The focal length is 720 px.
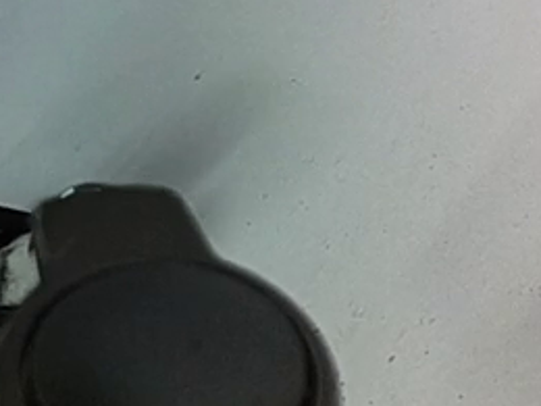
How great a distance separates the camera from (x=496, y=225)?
0.308m

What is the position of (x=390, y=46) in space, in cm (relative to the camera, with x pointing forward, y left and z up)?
(36.9, -6.4, 8.0)

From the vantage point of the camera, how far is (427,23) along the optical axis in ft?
1.198

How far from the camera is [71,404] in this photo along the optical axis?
2.07 inches

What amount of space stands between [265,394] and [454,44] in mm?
324

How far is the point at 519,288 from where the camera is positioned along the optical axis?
0.293 metres

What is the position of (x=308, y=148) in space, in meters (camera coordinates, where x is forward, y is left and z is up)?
(0.362, -0.020, 0.027)

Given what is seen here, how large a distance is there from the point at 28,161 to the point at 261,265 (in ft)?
0.603

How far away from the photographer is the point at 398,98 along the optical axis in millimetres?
354

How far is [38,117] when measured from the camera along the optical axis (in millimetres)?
451

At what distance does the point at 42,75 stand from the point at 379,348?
0.988ft

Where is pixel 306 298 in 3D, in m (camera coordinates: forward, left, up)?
(0.328, -0.017, -0.044)

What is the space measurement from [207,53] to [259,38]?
3.3 centimetres

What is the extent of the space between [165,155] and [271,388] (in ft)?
1.130

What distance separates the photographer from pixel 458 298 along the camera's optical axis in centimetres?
30.1

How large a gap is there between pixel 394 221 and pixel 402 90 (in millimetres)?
70

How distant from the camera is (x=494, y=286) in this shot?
0.297 m

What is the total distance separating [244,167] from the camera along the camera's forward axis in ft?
1.222
